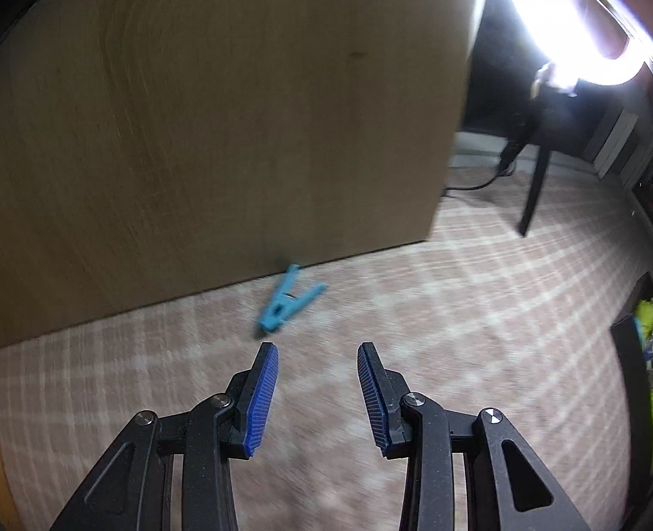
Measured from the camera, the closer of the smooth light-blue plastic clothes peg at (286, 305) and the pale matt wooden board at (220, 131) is the pale matt wooden board.
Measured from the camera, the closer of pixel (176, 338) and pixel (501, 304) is pixel (176, 338).
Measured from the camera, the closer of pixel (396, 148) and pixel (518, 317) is pixel (396, 148).
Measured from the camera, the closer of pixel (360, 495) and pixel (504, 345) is pixel (360, 495).
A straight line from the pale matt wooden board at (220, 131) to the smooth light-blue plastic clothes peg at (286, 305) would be 11.8 cm long.
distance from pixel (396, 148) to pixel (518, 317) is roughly 18.2 cm
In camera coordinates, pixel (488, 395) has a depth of 15.6 cm.
